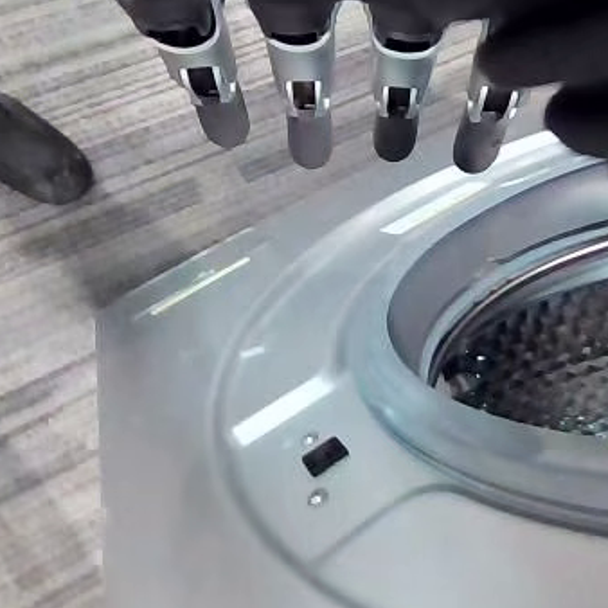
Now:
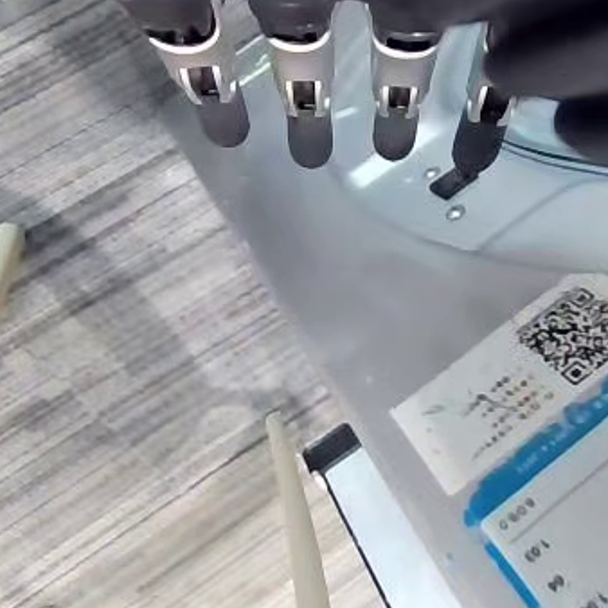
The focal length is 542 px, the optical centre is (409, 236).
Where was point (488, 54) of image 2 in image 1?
on the gripper
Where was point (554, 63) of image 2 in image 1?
on the gripper
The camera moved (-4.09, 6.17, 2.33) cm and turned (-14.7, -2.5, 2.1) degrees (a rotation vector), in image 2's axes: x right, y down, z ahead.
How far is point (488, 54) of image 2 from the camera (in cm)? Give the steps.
Same point in image 1: it moves with the camera, so can't triangulate
Depth ≈ 6.5 cm
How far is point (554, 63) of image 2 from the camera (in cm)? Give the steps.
Same point in image 1: it moves with the camera, so can't triangulate
Depth ≈ 5.8 cm
